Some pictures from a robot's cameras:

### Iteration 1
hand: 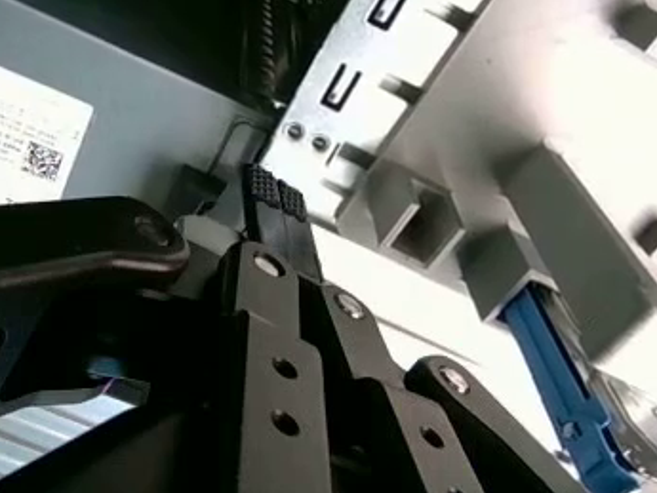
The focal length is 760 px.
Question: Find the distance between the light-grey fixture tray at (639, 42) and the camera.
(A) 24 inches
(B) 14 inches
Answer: B

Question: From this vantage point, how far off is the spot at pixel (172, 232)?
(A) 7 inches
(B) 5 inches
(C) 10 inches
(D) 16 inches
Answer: B

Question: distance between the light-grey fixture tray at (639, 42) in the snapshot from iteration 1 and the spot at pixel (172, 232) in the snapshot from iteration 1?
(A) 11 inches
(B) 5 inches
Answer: A

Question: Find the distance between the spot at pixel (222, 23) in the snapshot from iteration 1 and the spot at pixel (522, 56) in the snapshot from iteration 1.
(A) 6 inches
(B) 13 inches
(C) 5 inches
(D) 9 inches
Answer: A


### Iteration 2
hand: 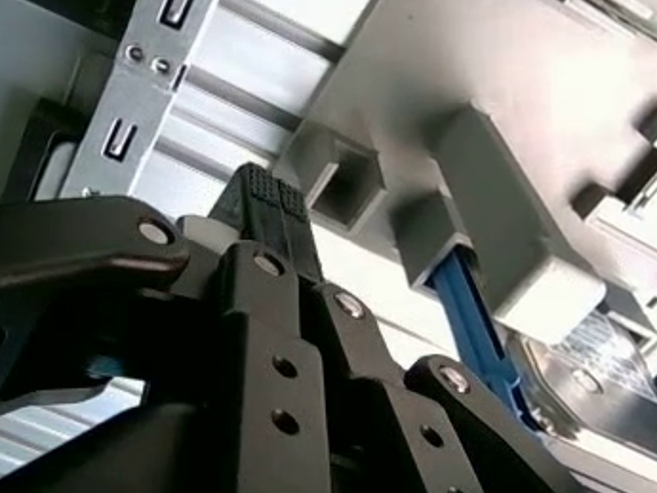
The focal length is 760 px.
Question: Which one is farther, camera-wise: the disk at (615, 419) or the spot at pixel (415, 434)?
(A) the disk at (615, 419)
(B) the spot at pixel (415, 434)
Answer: A

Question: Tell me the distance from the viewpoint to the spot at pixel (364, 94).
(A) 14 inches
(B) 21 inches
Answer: A

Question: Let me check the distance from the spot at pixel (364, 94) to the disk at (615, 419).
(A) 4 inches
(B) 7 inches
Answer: B

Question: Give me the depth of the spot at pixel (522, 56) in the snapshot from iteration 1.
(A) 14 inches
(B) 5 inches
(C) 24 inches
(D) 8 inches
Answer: A

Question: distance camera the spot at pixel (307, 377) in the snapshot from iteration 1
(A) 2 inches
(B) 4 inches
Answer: B


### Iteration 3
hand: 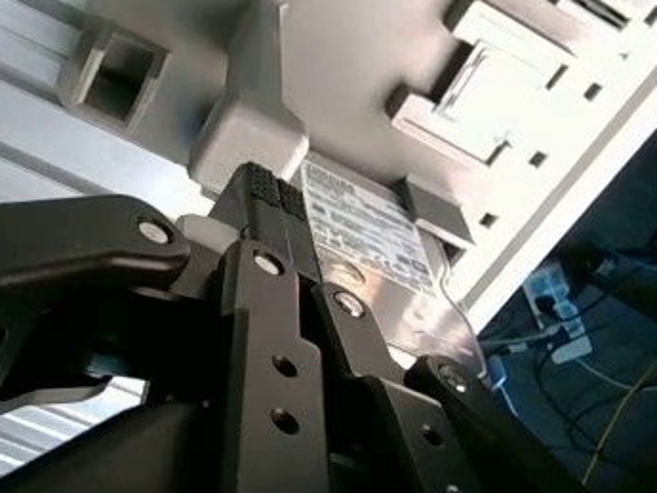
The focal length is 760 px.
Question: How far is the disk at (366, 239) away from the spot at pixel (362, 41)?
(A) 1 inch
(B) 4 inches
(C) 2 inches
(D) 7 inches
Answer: B

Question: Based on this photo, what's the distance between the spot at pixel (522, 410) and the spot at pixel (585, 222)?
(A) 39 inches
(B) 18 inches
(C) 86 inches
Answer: B


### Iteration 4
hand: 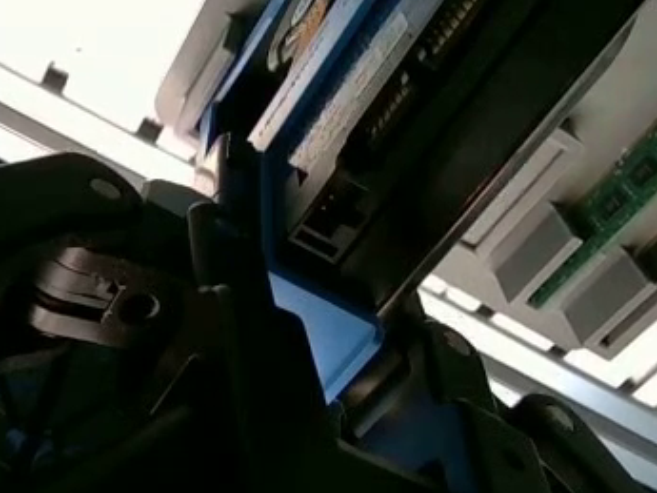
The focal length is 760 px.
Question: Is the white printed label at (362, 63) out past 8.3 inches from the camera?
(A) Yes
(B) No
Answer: B

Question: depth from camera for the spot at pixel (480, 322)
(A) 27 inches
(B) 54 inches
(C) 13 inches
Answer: C

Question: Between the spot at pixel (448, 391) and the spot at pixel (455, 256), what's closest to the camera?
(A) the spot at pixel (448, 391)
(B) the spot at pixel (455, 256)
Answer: A

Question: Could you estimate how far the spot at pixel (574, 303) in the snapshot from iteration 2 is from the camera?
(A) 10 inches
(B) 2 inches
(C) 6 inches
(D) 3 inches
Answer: A

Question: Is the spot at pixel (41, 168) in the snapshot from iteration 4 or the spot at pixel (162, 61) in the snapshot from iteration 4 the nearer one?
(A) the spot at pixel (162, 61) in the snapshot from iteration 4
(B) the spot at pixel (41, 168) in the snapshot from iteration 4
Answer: B

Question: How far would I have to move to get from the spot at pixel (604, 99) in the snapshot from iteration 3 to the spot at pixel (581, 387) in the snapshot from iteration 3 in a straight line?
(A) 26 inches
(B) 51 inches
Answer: B

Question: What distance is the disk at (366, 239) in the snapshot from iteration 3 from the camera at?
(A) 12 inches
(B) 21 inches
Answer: A

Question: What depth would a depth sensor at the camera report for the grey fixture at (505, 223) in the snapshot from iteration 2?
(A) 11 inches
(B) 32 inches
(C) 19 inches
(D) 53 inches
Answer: A

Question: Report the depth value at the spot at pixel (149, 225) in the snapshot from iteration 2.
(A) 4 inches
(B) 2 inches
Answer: A

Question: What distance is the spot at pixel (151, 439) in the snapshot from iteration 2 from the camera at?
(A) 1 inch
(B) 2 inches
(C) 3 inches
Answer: C

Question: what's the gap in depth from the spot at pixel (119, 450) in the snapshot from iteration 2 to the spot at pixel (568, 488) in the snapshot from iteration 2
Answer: 1 inch

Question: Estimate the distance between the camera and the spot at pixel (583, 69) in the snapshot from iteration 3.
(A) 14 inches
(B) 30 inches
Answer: A

